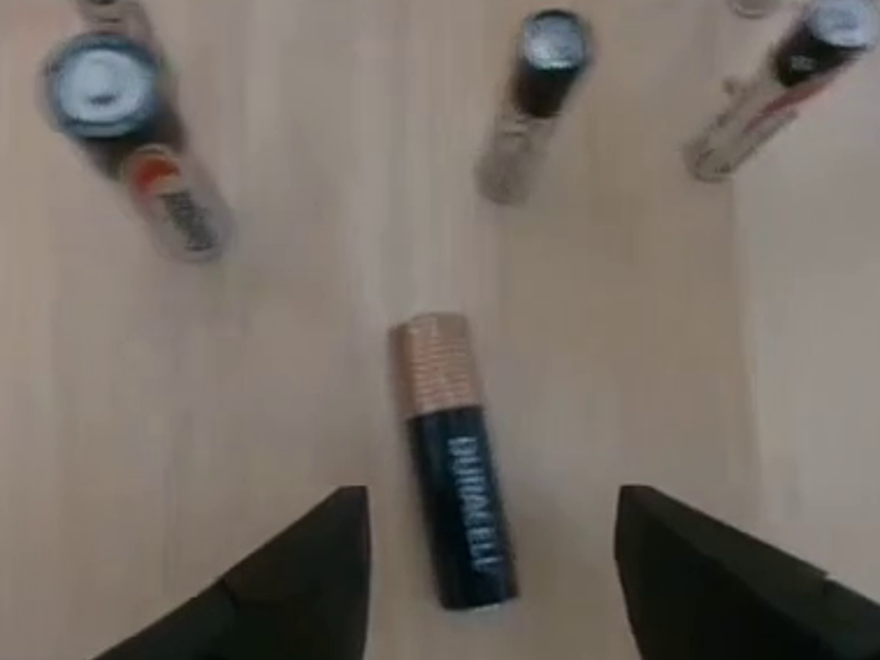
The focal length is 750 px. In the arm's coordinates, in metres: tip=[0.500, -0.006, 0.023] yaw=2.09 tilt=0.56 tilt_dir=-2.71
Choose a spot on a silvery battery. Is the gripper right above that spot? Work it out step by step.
Silvery battery: pixel (748, 1)
Spot straight below the gripper: (492, 515)
Offset right in the image ≈ 0.048 m
Offset up in the image ≈ 0.092 m
Image right, in the arm's axes = (cos(yaw), sin(yaw)) = (cos(2.09), sin(2.09)) = (-0.496, 0.868)
Image up, in the arm's axes = (-sin(yaw), cos(yaw)) = (-0.868, -0.496)
Move = offset right * image right + offset up * image up = 0.048 * (-0.496, 0.868) + 0.092 * (-0.868, -0.496) = (-0.104, -0.004) m
New position = tip + move = (0.500, -0.006) + (-0.104, -0.004) = (0.396, -0.010) m
Length of the move = sqrt((-0.104)^2 + (-0.004)^2) = 0.104 m
Lined up (within 0.02 m)? 0.104 >= 0.02, so no
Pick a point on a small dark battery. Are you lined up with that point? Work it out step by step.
Small dark battery: pixel (449, 442)
Spot straight below the gripper: (492, 515)
Offset right in the image ≈ -0.007 m
Offset up in the image ≈ 0.012 m
Image right, in the arm's axes = (cos(yaw), sin(yaw)) = (cos(2.09), sin(2.09)) = (-0.496, 0.868)
Image up, in the arm's axes = (-sin(yaw), cos(yaw)) = (-0.868, -0.496)
Move = offset right * image right + offset up * image up = -0.007 * (-0.496, 0.868) + 0.012 * (-0.868, -0.496) = (-0.007, -0.012) m
New position = tip + move = (0.500, -0.006) + (-0.007, -0.012) = (0.493, -0.018) m
Length of the move = sqrt((-0.007)^2 + (-0.012)^2) = 0.014 m
Lined up (within 0.02 m)? 0.014 < 0.02, so yes
